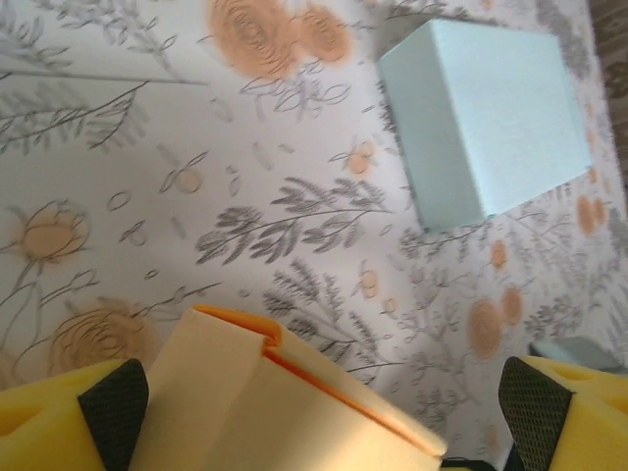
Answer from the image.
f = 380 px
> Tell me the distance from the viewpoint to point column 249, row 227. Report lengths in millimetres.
around 158 millimetres
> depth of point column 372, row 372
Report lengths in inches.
around 7 inches
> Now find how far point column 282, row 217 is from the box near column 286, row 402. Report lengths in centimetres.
around 9 centimetres
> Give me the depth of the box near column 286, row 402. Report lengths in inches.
around 3 inches
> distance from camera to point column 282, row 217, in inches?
around 7 inches
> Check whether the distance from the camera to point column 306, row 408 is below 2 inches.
no
